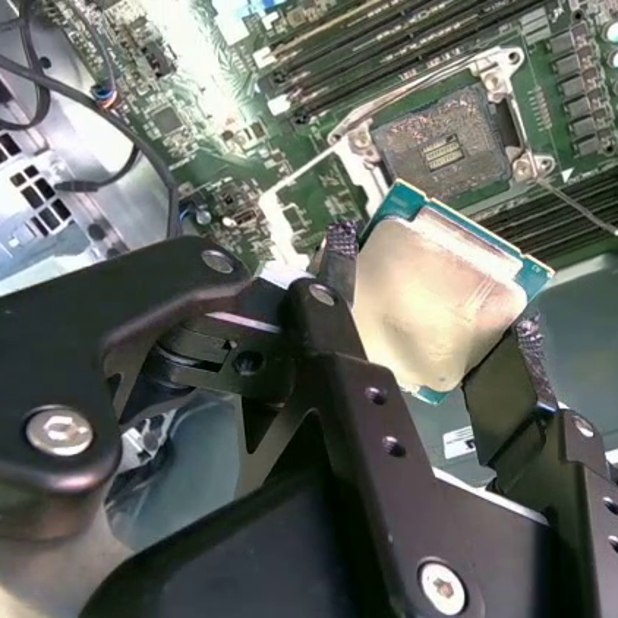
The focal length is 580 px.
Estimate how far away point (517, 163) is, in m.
0.296
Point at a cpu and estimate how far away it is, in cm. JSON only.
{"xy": [434, 299], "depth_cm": 13.9}
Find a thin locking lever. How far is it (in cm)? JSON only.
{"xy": [573, 201], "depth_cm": 30.9}
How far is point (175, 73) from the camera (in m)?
0.281
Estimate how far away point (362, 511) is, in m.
0.070
